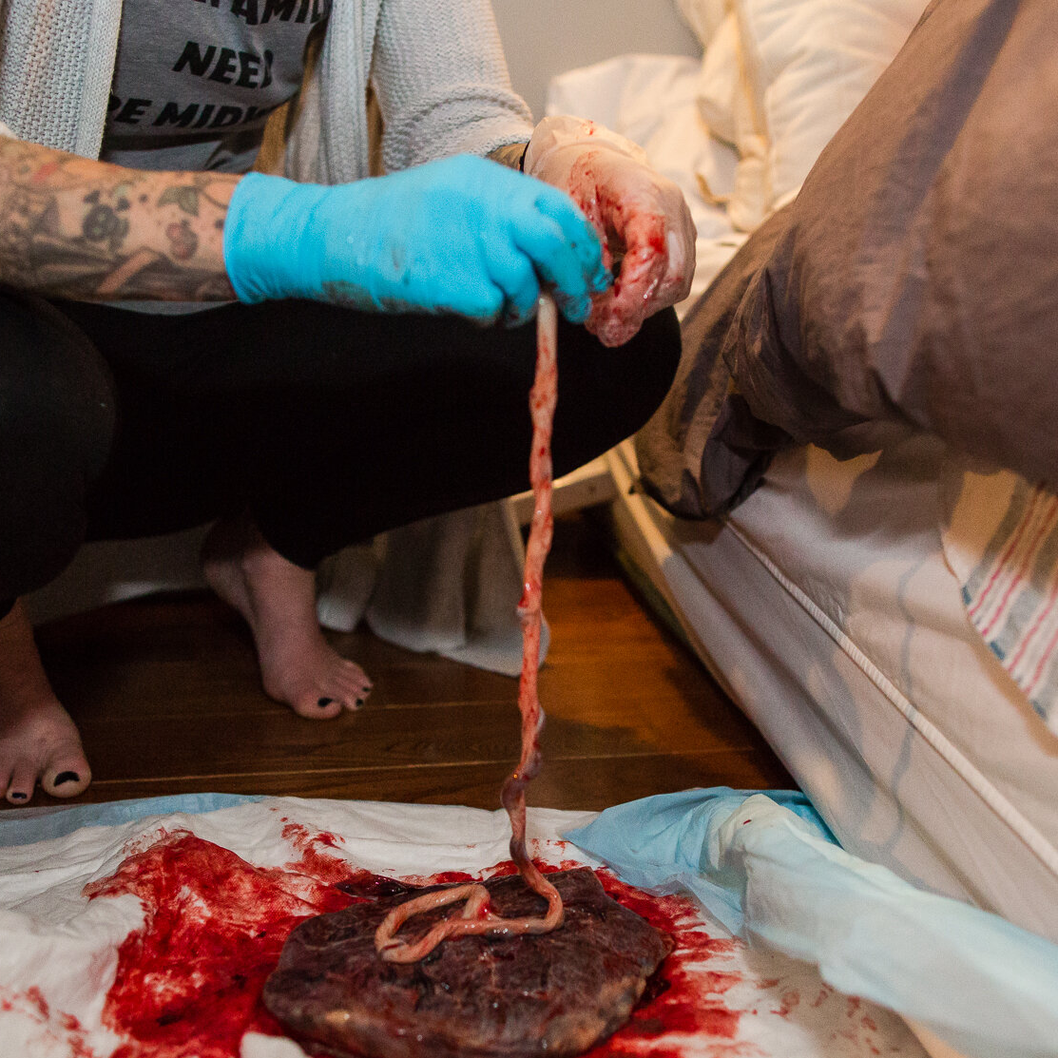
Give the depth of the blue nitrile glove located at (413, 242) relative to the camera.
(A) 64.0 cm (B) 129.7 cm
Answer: (A) 64.0 cm
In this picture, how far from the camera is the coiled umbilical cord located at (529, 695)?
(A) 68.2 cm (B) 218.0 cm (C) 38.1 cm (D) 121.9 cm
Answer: (A) 68.2 cm
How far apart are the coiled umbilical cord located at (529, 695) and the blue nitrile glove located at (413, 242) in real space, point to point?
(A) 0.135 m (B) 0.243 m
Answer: (B) 0.243 m
